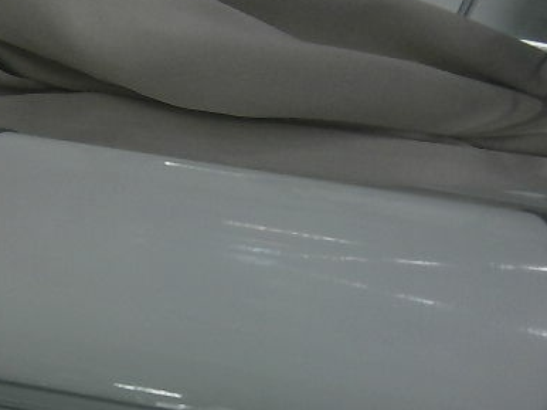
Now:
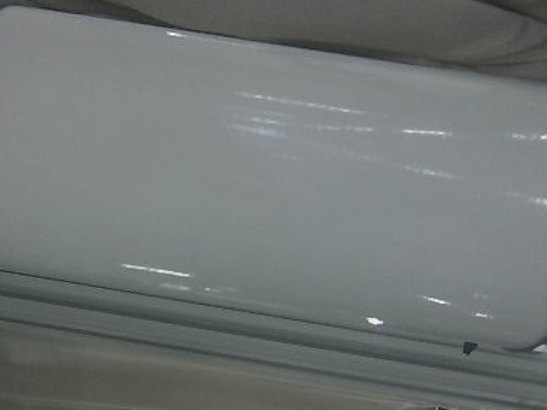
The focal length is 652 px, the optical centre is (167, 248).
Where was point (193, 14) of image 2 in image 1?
[188, 95]
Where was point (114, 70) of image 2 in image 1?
[91, 204]
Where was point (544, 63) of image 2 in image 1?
[537, 136]
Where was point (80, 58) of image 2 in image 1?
[59, 193]
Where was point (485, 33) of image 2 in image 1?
[476, 108]
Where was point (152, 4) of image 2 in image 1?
[148, 85]
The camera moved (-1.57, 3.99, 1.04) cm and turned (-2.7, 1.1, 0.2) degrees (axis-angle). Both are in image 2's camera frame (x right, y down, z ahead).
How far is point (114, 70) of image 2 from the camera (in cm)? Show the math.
In image 1: (91, 204)
Lens distortion: small
Corrected for the turn = (91, 204) rotated by (2.7, -1.1, -0.2) degrees = (78, 173)
Parallax in y = 173 − 70 = 103 px
Pixels from centre = 173 − 248 = -75 px
Depth = (focal length × move down − pixels from centre × move ahead) ÷ parallax = (652 × 3.99 − (-75) × 1.04) ÷ 103 = (2601.48 − (-78)) ÷ 103 = 2679.48 ÷ 103 = 26.0 cm
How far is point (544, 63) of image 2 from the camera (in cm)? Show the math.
In image 1: (537, 136)
Lens distortion: small
Corrected for the turn = (537, 136) rotated by (2.7, -1.1, -0.2) degrees = (524, 104)
Parallax in y = 104 − 63 = 41 px
Pixels from centre = 104 − 248 = -144 px
Depth = (focal length × move down − pixels from centre × move ahead) ÷ parallax = (652 × 3.99 − (-144) × 1.04) ÷ 41 = (2601.48 − (-149.76)) ÷ 41 = 2751.24 ÷ 41 = 67.1 cm
